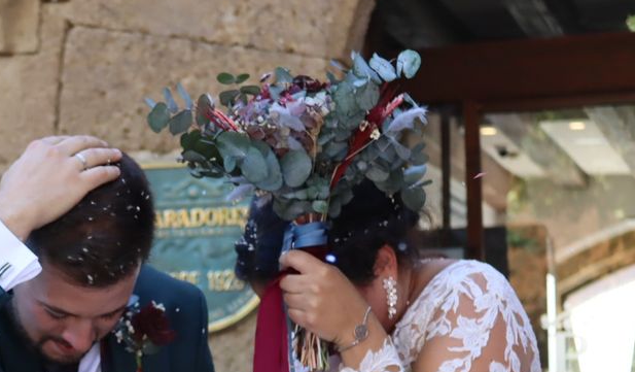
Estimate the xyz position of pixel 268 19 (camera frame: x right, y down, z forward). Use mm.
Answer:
(-177, -598, 4522)

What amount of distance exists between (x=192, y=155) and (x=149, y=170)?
2178 mm

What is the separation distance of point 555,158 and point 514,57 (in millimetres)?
524

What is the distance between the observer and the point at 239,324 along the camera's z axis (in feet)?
14.6

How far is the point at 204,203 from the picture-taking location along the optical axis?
449cm

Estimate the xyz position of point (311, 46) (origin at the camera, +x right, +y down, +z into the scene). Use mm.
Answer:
(-22, -494, 4487)

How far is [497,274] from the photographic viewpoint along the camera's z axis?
2620mm

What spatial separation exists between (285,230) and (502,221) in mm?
2932

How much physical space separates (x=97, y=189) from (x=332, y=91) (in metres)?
0.47

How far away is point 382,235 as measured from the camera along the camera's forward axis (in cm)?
256

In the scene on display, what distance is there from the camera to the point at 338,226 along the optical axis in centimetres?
250

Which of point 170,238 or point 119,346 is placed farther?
point 170,238

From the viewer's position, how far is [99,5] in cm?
460

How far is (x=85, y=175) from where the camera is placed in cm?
215

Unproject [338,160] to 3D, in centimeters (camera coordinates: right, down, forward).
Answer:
(4, -5, 234)

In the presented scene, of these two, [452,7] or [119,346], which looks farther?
[452,7]

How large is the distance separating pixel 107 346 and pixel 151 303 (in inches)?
5.8

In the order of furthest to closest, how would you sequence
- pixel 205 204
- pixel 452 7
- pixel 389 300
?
1. pixel 452 7
2. pixel 205 204
3. pixel 389 300

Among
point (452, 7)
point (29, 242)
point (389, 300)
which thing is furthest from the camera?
point (452, 7)

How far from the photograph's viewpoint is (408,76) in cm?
243

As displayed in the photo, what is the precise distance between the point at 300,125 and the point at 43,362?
680 millimetres

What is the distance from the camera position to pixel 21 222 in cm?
209

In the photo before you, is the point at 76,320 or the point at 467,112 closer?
the point at 76,320
